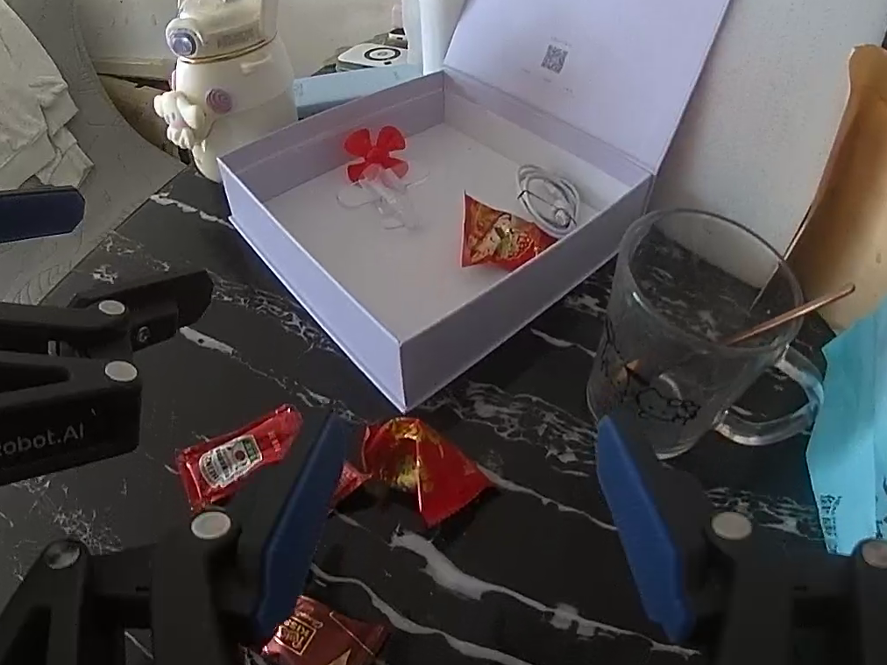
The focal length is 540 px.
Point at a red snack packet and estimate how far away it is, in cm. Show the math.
Pixel: (406, 456)
Edge pixels: (369, 427), (465, 505)
Apparent size = √((465 - 369)² + (505 - 427)²) = 124 px
Actual size ≈ 5.7 cm
Depth = focal length × actual size / apparent size = 540 × 5.7 / 124 = 24.8 cm
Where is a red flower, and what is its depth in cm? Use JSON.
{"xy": [376, 151], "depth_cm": 41.4}
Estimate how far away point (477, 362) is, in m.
0.313
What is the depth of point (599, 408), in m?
0.268
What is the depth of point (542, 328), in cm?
33.3
